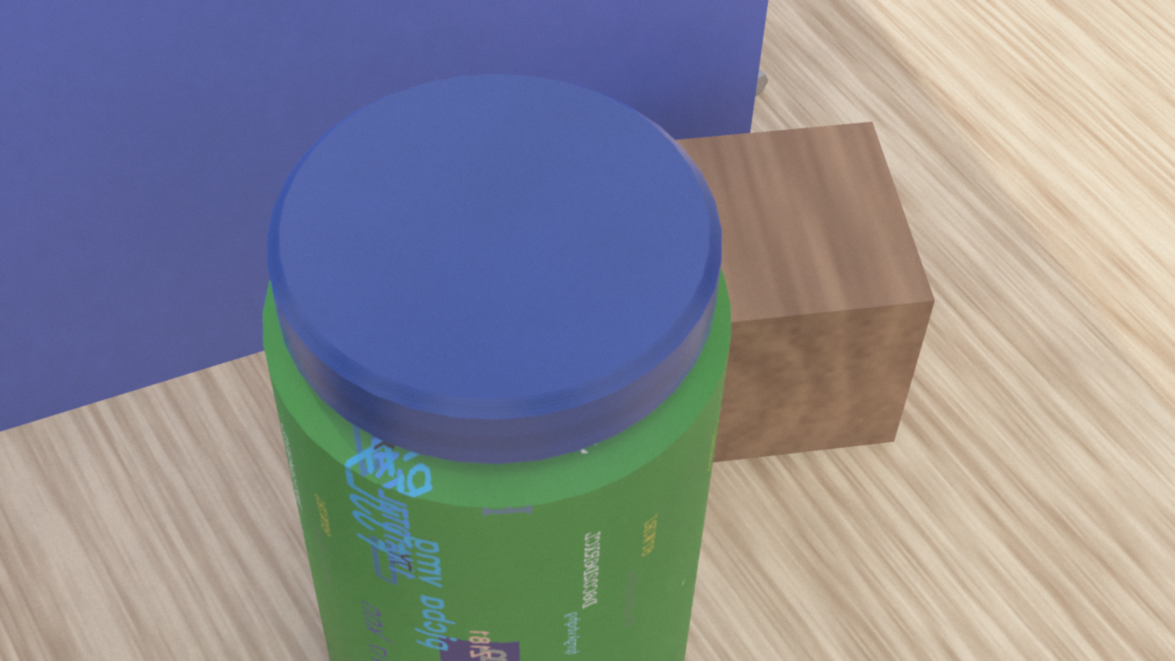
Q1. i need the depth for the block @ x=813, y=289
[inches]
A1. around 14.6 inches

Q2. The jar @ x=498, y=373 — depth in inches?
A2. around 9.3 inches

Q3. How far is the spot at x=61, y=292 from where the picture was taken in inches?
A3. around 15.0 inches

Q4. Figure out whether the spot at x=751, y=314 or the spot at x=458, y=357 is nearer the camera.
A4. the spot at x=458, y=357

